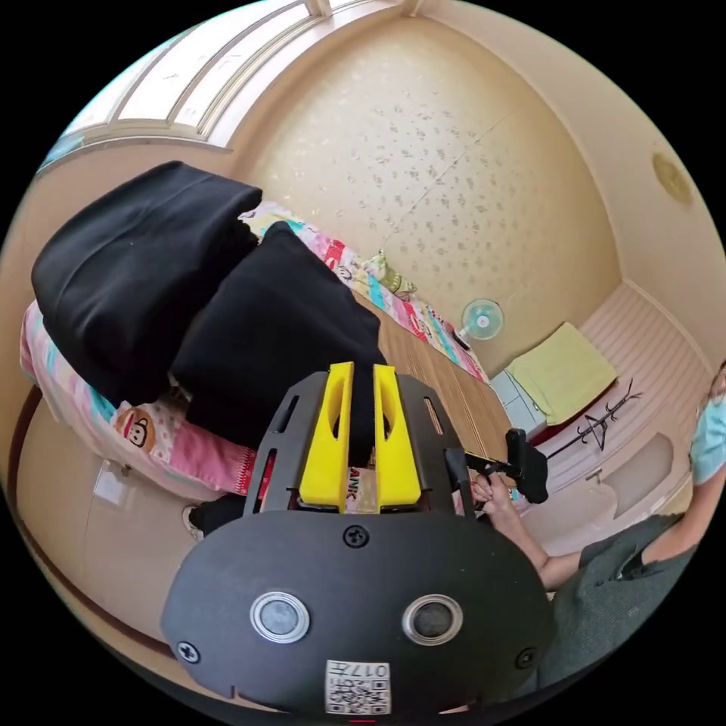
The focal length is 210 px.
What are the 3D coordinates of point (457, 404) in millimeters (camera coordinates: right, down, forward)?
(451, 166, 1000)

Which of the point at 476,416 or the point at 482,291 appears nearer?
the point at 476,416

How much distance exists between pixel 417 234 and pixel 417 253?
169 mm

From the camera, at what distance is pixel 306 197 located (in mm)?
1336

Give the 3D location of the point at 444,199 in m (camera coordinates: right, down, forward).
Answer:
(0.611, -1.350, 1.289)

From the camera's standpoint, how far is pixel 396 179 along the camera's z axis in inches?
48.29

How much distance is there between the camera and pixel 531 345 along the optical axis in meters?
2.04

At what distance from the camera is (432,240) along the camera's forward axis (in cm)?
152.7

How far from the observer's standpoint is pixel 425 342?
126.8 cm

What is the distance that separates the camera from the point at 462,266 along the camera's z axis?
5.358 feet

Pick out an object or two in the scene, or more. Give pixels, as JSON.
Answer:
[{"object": "folded black long sleeve", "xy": [272, 333]}]

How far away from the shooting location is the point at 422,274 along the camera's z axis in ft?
5.65

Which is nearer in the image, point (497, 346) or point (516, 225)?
point (516, 225)

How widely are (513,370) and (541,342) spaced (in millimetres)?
503

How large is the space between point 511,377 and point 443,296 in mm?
1296

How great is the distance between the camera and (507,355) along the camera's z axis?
2.16m

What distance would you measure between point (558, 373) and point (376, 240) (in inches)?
88.63
